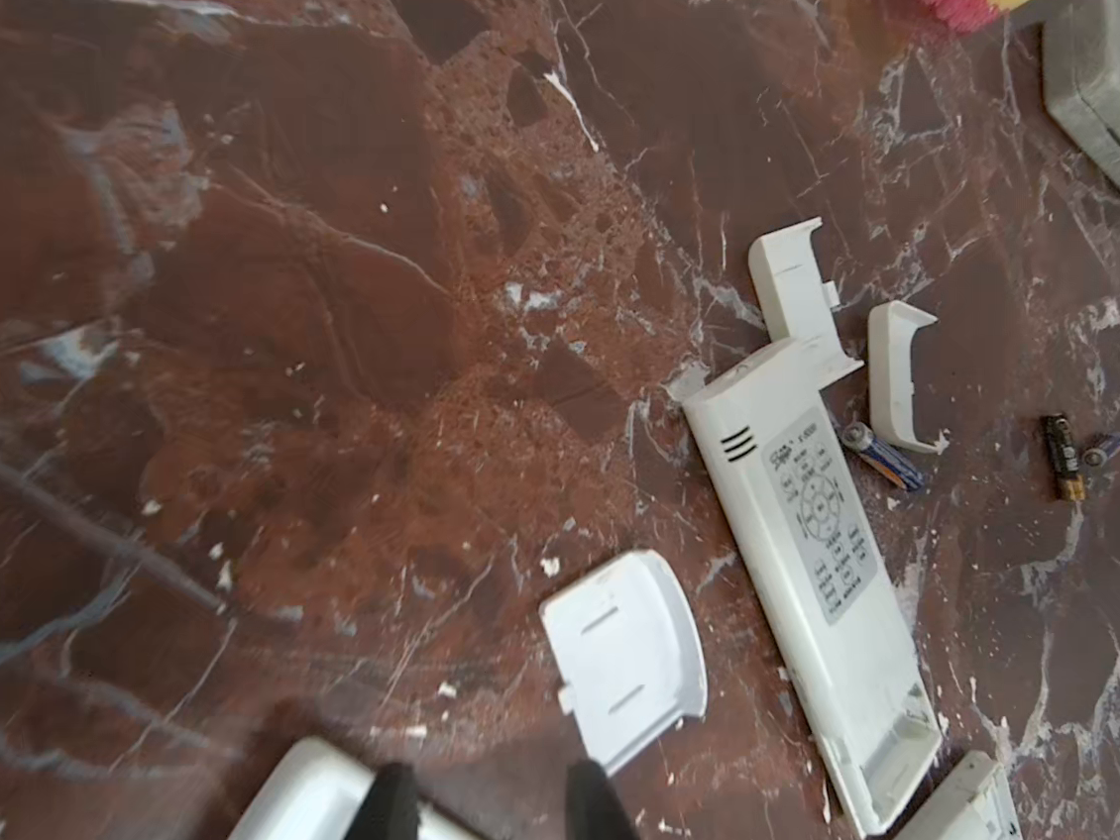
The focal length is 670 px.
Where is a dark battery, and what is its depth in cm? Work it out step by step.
Position in the image: (1062, 441)
Edges: (1053, 414), (1076, 500)
Size in the image = √((1076 − 1053)² + (500 − 414)²) = 89 px
Actual size ≈ 4.3 cm
Depth = focal length × actual size / size in the image = 670 × 4.3 / 89 = 32.4 cm
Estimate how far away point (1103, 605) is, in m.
0.37
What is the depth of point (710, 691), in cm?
21.1
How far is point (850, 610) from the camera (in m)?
0.22
